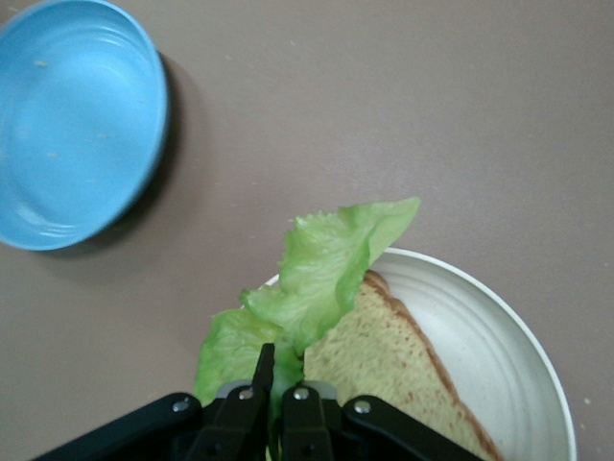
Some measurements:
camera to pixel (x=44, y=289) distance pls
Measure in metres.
roughly 0.298 metres
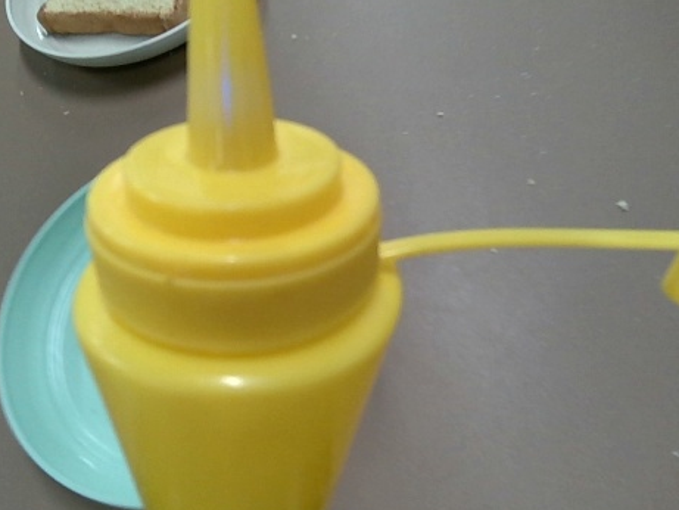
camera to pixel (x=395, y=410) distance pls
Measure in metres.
roughly 0.266 metres
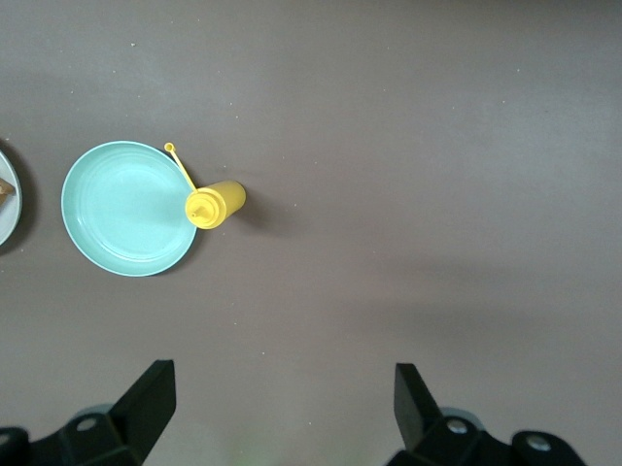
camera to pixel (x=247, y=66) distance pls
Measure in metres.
roughly 0.527 metres
